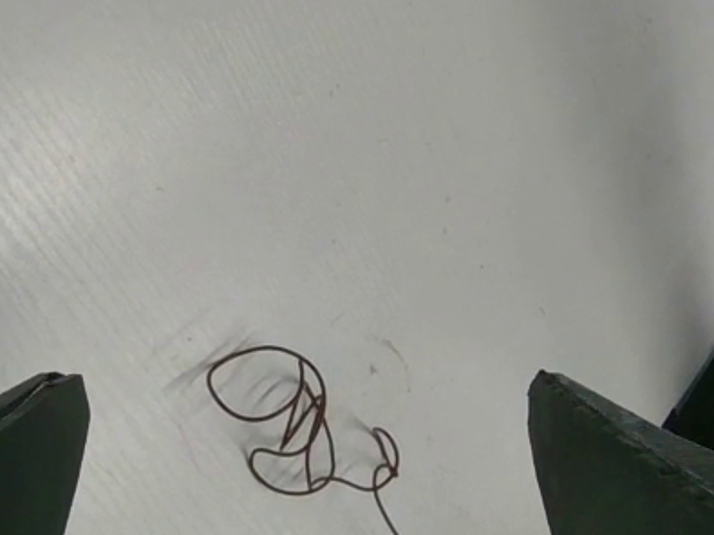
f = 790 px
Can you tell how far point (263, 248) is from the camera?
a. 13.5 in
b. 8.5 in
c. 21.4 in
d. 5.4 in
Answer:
a.
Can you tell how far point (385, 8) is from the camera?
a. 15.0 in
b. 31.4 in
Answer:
a.
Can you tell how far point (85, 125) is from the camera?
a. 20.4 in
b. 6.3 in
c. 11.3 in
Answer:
c.
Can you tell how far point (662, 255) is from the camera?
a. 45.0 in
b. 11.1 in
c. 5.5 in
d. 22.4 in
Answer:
d.
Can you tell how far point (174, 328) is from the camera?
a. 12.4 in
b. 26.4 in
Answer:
a.
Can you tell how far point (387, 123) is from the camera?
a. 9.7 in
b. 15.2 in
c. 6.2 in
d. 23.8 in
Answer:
b.
